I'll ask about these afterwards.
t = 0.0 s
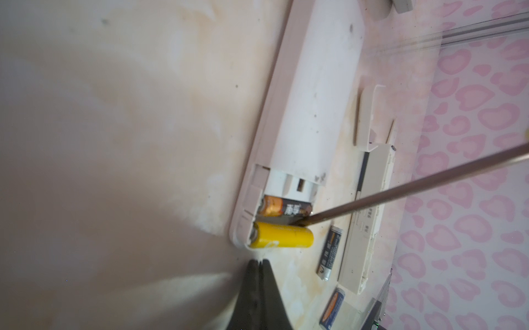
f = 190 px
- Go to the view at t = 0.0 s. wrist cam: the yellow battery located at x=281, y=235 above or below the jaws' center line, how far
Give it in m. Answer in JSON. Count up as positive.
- {"up_m": 0.019}
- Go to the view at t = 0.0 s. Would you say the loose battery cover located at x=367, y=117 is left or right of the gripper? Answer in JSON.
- {"result": "right"}
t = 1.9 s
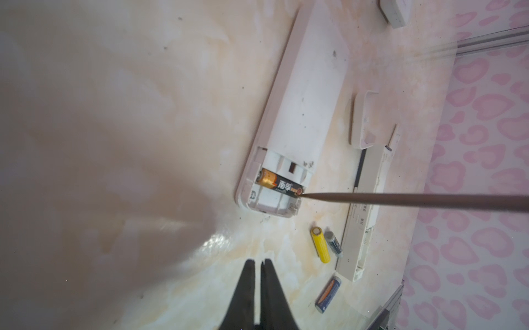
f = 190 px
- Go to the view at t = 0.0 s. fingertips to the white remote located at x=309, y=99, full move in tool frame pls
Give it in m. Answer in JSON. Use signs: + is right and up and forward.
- {"right_m": 0.023, "up_m": 0.075, "forward_m": 0.021}
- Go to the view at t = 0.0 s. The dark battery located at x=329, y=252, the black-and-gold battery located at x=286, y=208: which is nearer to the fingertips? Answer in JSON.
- {"result": "black-and-gold battery"}
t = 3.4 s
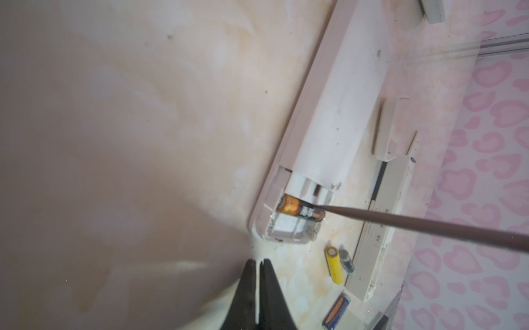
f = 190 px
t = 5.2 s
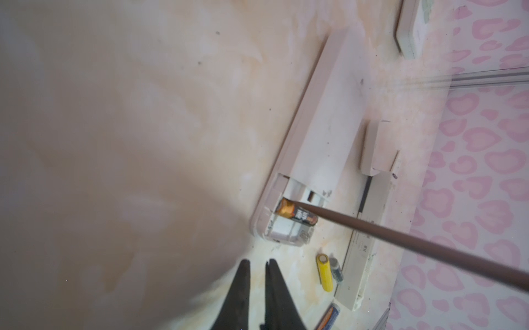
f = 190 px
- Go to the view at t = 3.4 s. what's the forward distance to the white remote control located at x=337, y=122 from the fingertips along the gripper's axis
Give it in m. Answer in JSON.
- {"result_m": 0.028}
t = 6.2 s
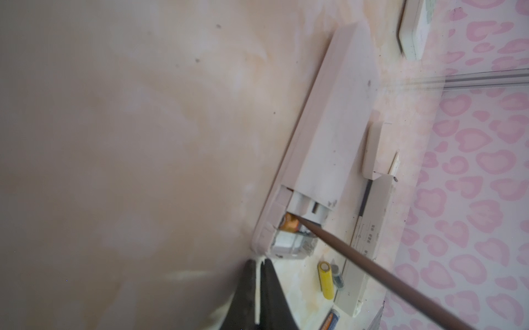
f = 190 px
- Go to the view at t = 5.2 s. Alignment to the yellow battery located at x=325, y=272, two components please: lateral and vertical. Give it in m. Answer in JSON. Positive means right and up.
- {"right_m": 0.063, "up_m": -0.069}
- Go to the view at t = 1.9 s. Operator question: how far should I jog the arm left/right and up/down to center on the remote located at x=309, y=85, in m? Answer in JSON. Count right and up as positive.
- {"right_m": 0.034, "up_m": 0.077}
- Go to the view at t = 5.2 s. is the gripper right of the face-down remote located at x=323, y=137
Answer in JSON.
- {"result": false}
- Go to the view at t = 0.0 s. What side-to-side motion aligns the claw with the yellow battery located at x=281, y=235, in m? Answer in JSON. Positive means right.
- {"right_m": 0.012}
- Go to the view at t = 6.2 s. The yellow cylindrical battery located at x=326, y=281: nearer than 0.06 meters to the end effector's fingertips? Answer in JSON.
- {"result": false}
